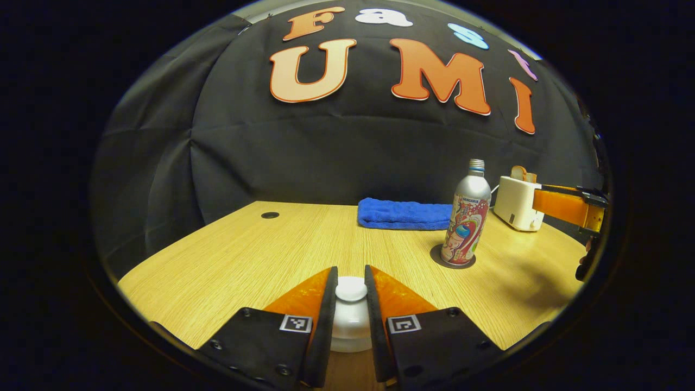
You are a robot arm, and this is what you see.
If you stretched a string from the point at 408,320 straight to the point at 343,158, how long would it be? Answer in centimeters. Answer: About 50.2 cm.
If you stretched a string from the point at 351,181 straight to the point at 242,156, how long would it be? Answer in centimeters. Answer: About 37.5 cm.
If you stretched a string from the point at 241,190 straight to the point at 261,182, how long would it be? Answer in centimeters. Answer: About 9.1 cm.
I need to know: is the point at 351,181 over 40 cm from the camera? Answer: Yes.
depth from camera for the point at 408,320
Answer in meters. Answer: About 0.063 m.
